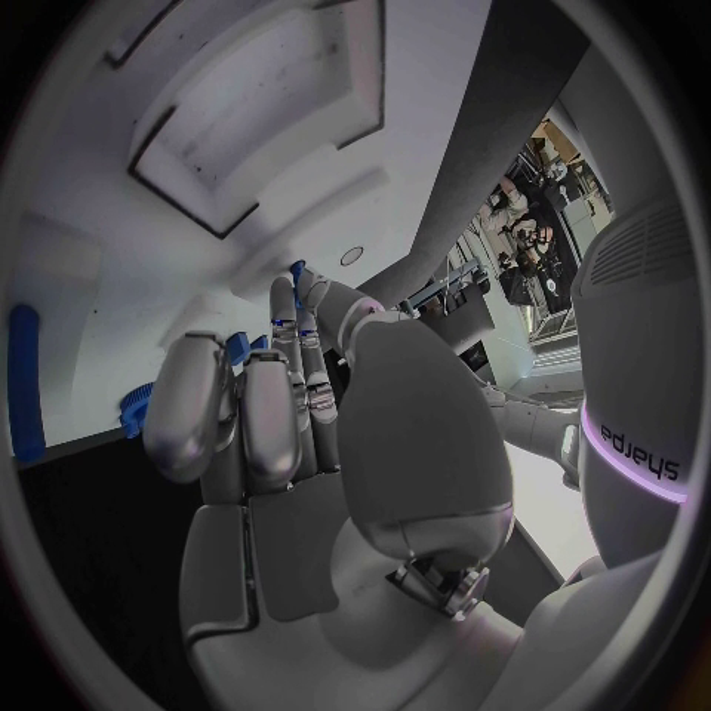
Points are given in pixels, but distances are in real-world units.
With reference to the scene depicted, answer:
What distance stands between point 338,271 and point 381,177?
0.283 feet

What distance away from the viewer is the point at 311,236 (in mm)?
111

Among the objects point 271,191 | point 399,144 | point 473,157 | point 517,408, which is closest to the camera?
point 271,191

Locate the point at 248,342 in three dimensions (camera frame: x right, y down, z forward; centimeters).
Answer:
(-9.1, -0.8, 16.4)

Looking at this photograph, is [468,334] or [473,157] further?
[468,334]

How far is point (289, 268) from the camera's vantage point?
0.420ft

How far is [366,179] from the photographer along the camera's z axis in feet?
0.31

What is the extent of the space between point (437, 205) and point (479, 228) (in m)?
3.16

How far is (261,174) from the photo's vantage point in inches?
1.94

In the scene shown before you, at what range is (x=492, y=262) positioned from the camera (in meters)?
2.43

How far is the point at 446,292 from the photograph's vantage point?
1.35m

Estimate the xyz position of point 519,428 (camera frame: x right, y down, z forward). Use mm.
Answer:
(412, 145, 367)

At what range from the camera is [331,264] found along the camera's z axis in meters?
0.15

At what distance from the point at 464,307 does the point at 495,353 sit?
189.9 centimetres

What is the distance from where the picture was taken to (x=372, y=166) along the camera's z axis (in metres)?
0.09

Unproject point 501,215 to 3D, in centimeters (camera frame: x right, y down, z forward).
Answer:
(182.7, -134.4, 175.5)

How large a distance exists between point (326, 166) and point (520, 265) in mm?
2867

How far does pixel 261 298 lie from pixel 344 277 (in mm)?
91

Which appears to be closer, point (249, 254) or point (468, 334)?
point (249, 254)

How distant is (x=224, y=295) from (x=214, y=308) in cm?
1.2

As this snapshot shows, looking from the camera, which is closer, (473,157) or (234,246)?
(234,246)

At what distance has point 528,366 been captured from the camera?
8.142 feet

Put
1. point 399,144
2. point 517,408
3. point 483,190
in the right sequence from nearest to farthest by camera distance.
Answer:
point 399,144 → point 483,190 → point 517,408
